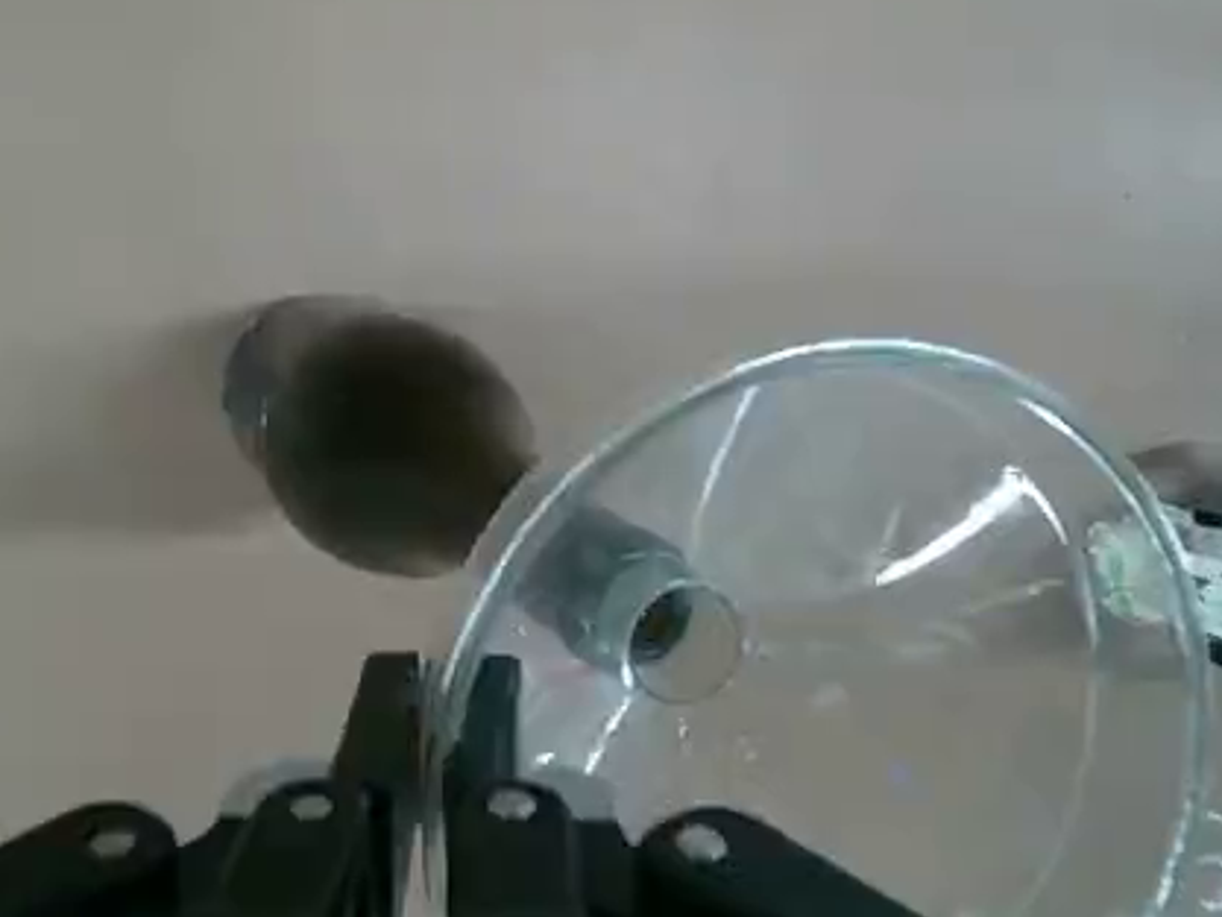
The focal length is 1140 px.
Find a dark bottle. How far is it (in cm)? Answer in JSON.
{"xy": [382, 435], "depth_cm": 33.3}
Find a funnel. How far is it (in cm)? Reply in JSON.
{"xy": [880, 622], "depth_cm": 18.3}
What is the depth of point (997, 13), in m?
0.60
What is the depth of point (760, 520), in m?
0.17
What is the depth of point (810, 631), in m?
0.18
